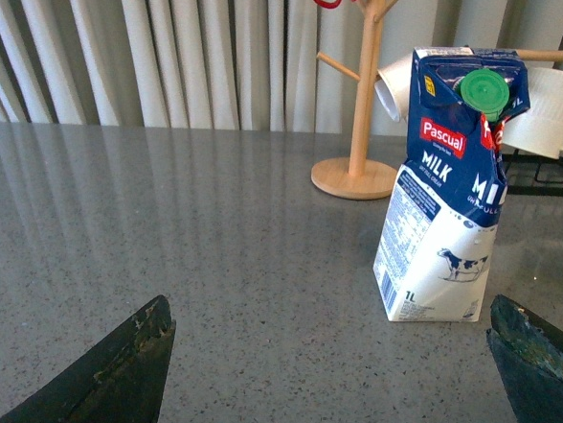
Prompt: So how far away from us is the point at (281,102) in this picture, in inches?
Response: approximately 27.9 in

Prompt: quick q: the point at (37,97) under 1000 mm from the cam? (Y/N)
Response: Y

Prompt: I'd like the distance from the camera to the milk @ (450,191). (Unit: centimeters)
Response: approximately 24.5 cm

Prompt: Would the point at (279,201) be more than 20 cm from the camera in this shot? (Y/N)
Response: Y

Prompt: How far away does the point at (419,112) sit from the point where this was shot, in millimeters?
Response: approximately 265 mm

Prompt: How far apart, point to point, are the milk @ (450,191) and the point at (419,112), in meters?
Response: approximately 0.060 m

